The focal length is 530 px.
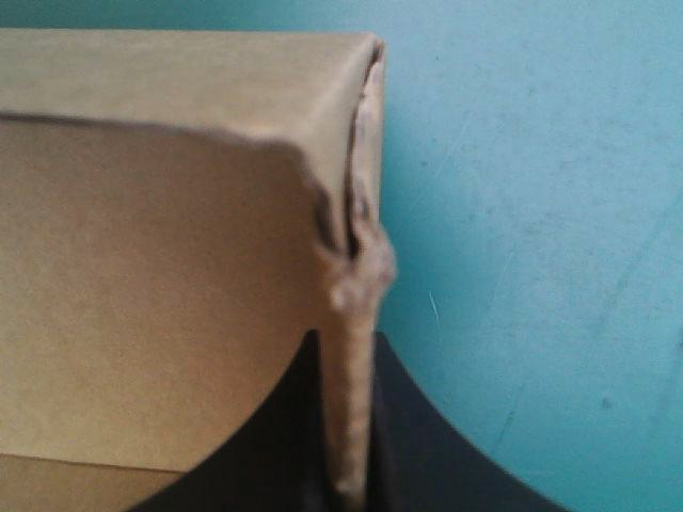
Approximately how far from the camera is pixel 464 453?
74 mm

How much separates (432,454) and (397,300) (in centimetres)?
13.4

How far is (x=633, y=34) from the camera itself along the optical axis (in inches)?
7.35

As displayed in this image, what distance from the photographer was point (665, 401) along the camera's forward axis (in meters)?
0.201

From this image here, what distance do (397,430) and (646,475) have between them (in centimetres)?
17.8

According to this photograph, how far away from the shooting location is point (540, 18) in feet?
0.620

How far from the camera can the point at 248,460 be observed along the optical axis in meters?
0.070

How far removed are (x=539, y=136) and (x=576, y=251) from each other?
0.148ft

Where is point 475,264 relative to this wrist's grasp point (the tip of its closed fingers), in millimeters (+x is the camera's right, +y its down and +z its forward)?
(50, -20, 79)

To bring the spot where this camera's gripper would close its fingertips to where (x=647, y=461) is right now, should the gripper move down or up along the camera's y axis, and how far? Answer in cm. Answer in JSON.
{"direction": "down", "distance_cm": 5.6}

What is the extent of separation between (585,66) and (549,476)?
15.6 cm

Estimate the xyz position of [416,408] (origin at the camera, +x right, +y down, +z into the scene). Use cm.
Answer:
(1.3, 2.9, 8.6)

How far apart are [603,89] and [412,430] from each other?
0.160 metres

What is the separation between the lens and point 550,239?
0.198 metres

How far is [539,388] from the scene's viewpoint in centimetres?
20.5

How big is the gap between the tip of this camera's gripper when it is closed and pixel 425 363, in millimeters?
94

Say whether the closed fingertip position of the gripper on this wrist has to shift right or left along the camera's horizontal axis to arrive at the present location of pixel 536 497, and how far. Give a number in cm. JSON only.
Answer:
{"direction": "right", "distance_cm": 2.2}

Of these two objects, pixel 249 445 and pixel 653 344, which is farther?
pixel 653 344

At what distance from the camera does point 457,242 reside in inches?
7.93

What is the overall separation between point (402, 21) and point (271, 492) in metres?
0.173

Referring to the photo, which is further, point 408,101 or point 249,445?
point 408,101

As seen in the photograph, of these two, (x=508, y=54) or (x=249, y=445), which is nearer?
(x=249, y=445)

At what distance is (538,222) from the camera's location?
19.7cm

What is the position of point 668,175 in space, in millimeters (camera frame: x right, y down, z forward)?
(118, -20, 191)

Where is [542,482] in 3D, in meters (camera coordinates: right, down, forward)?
(0.080, 0.099, 0.210)
